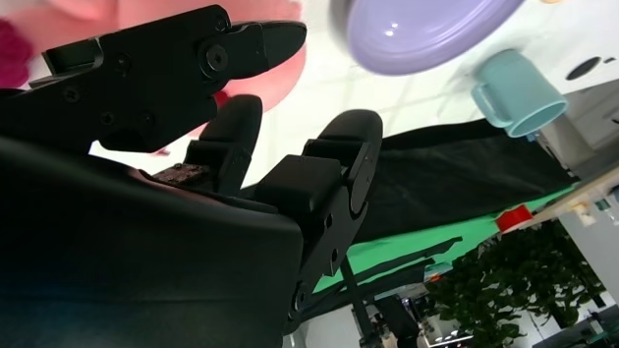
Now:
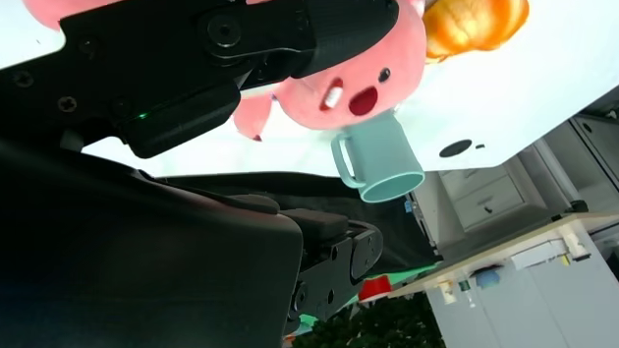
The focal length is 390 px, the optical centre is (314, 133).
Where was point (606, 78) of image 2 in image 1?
out of view
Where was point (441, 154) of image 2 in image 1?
[568, 78]
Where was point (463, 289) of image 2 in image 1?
[601, 208]
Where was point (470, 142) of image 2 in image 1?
[598, 58]
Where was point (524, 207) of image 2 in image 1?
out of view
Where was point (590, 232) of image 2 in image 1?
out of view
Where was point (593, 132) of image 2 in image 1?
out of view
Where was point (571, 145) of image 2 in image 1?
out of view
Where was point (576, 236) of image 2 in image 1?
out of view
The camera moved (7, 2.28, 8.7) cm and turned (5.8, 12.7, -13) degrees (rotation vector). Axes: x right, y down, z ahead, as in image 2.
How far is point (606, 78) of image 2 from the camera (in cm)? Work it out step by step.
Match in image 1: out of view, so can't triangulate
Depth ~ 58.7 cm
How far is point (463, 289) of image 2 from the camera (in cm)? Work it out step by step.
Match in image 1: (601, 208)
Lens distortion: small
Without the rotation = (601, 208) rotated by (-5.8, -12.7, 13) degrees = (467, 287)
Shift in x = 467 - 463 = 4 px, too small to triangulate
Depth ~ 237.9 cm
